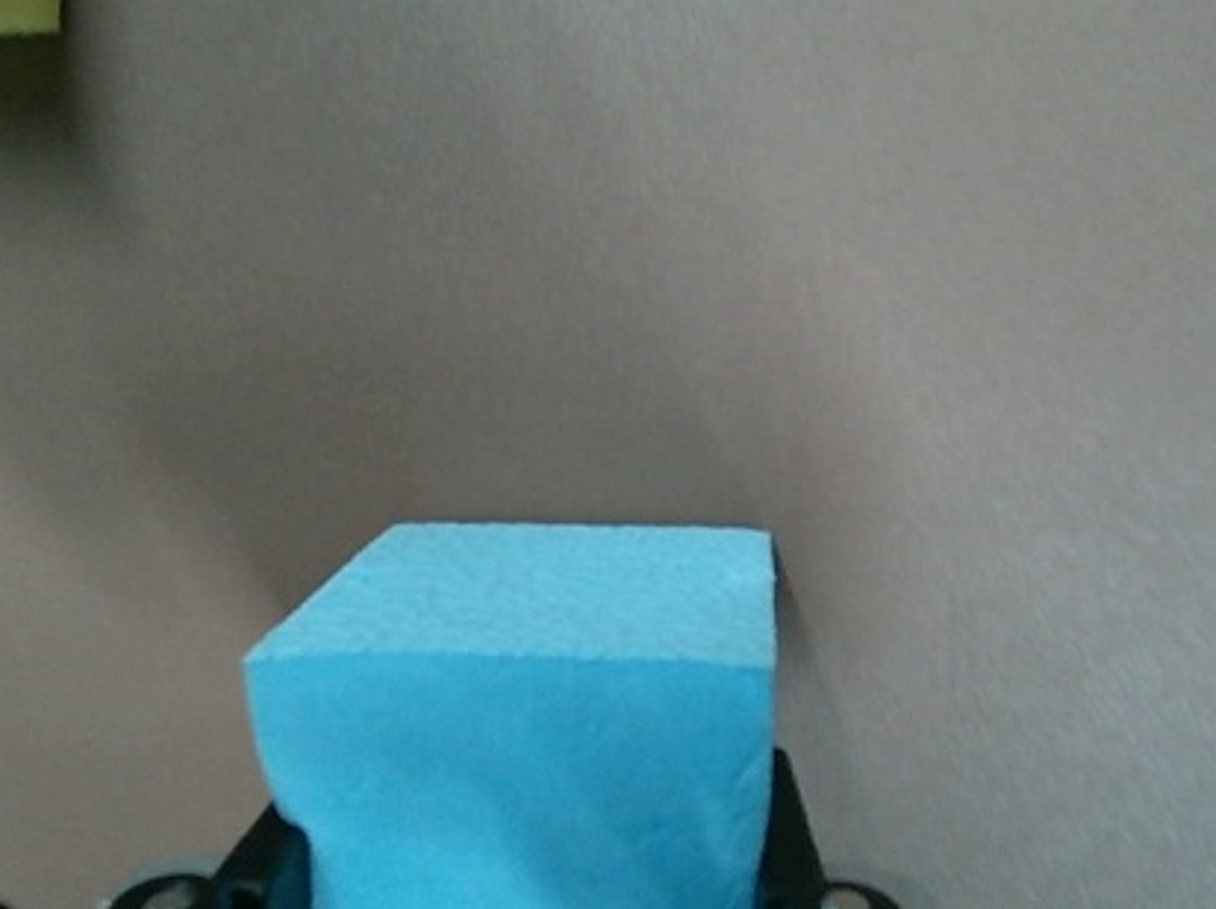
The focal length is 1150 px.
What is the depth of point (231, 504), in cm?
18.9
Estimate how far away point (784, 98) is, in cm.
16.8
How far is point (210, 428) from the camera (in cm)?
18.8
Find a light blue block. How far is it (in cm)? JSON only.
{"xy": [513, 719], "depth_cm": 12.2}
